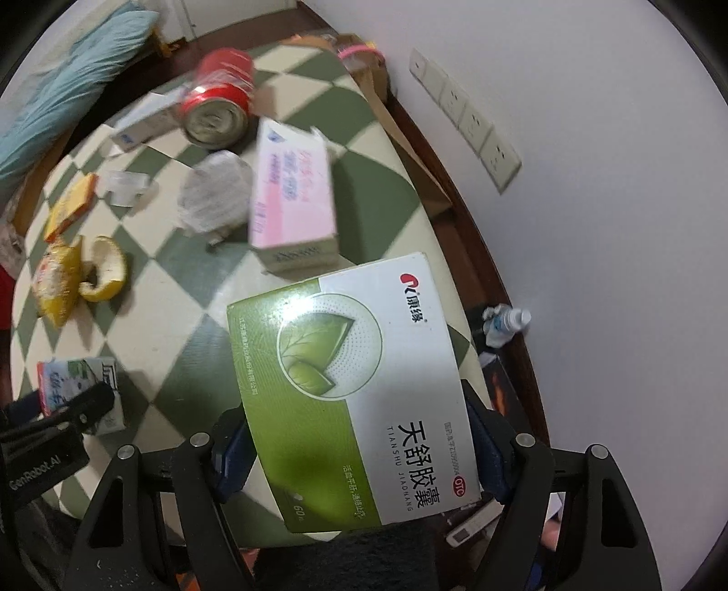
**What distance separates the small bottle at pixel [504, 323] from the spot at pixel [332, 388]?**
roughly 19.7 in

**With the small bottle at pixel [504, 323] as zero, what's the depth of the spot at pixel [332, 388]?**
roughly -16.2 in

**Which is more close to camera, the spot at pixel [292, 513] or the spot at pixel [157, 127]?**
the spot at pixel [292, 513]

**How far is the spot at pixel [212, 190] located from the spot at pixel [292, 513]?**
roughly 6.9 in

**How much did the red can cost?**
Can't tell from the photo.

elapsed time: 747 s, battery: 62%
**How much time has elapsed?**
The elapsed time is 747 seconds.

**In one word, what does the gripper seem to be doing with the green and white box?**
Holding

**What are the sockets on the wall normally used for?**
They are used to plug in and power electrical devices.

